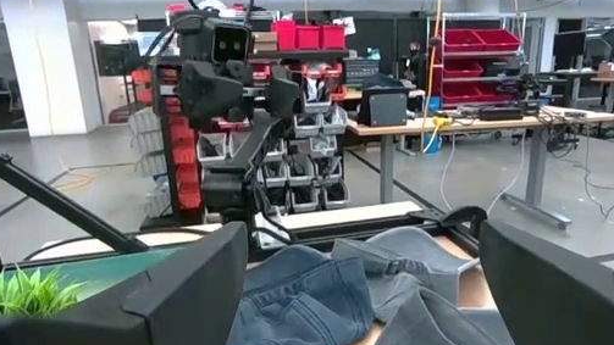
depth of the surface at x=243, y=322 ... 0.47 m
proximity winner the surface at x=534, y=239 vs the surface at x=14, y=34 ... The surface at x=534, y=239
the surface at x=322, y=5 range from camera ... 5.19 m
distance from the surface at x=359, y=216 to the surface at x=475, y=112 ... 2.09 m
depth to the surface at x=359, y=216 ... 0.79 m
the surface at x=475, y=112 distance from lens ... 2.56 m
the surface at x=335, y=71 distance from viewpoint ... 2.27 m
